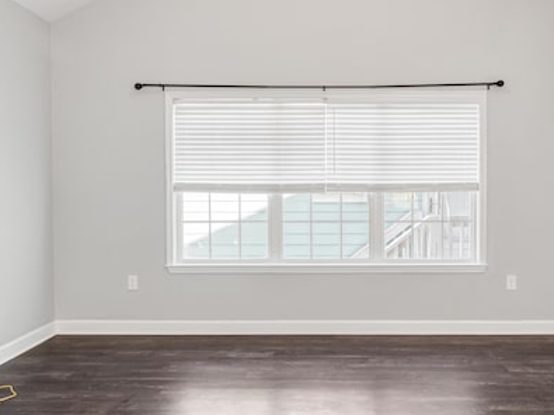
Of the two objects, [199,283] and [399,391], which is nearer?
[399,391]

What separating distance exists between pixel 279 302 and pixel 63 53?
9.28ft

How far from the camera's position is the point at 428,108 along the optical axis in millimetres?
4070

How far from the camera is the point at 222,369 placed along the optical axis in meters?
3.46

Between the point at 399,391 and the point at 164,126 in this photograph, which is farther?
the point at 164,126

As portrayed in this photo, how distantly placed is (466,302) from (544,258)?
0.77 m

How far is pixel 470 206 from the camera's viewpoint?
4.09 metres

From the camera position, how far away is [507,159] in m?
3.94

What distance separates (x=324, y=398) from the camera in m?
2.88

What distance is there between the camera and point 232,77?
4212 mm

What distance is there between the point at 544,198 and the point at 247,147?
2.60m

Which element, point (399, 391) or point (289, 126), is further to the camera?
point (289, 126)

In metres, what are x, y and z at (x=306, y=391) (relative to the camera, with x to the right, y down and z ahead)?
(0.19, 1.14, 3.00)

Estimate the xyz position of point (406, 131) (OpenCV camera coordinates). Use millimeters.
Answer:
(1126, -665, 4095)

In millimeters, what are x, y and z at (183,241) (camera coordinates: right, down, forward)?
(-814, 302, 4412)

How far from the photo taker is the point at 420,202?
4.14 meters

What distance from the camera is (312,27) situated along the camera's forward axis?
4104mm

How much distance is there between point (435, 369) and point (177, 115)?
9.66ft

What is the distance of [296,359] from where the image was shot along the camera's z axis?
11.7ft

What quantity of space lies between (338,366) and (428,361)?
2.19 ft

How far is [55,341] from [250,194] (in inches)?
79.5
